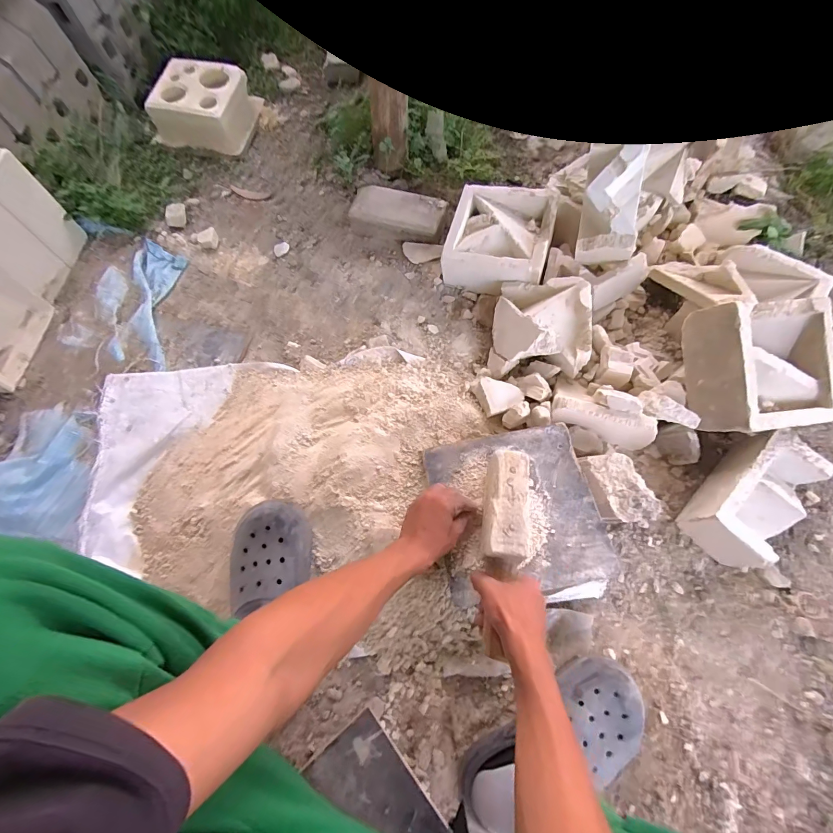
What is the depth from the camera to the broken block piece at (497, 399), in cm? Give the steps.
Opposite edges: (483, 376), (505, 412)
True span across the view: about 7.7 cm
Span in the image = sqrt((505 - 483)^2 + (412 - 376)^2) = 42 px
Focal length: about 390 px
Distance = focal length * true span / span in the image = 390 * 7.7 / 42 = 71.5 cm
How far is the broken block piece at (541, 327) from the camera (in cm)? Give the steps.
Opposite edges: (491, 327), (592, 327)
True span across the view: about 18.7 cm
Span in the image = 592 - 491 = 101 px
Distance = focal length * true span / span in the image = 390 * 18.7 / 101 = 72.2 cm
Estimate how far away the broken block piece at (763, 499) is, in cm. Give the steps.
Opposite edges: (803, 441), (711, 558)
True span across the view: about 23.9 cm
Span in the image = sqrt((803 - 711)^2 + (558 - 441)^2) = 149 px
Distance = focal length * true span / span in the image = 390 * 23.9 / 149 = 62.6 cm
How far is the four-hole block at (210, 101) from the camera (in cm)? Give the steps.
Opposite edges: (144, 107), (262, 107)
True span across the view: about 33.3 cm
Span in the image = 262 - 144 = 118 px
Distance = focal length * true span / span in the image = 390 * 33.3 / 118 = 110.1 cm
